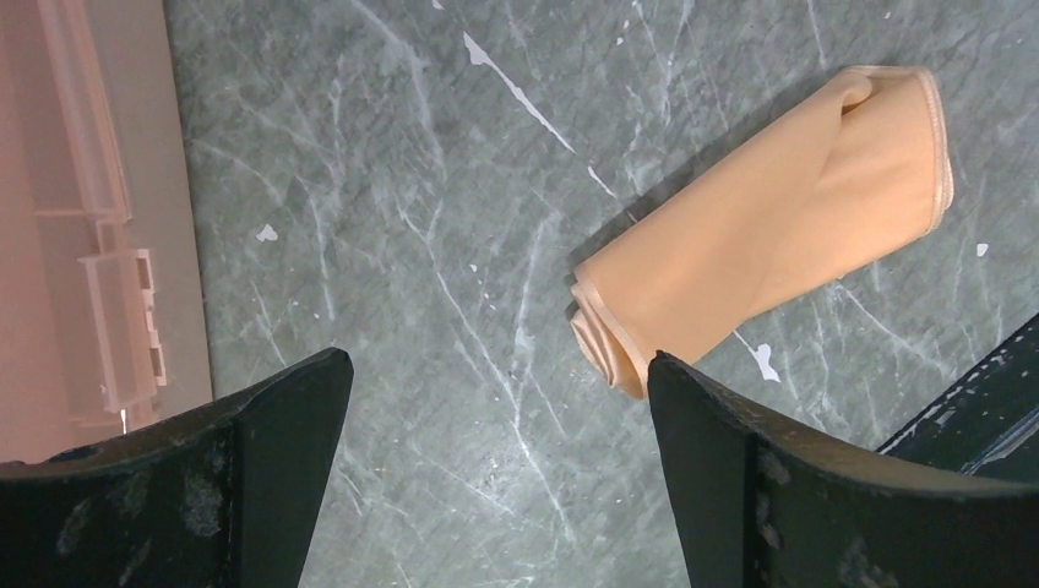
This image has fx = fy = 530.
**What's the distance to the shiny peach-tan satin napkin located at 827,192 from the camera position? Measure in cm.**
Around 33.8 cm

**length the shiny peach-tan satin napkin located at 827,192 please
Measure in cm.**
Around 26.2 cm

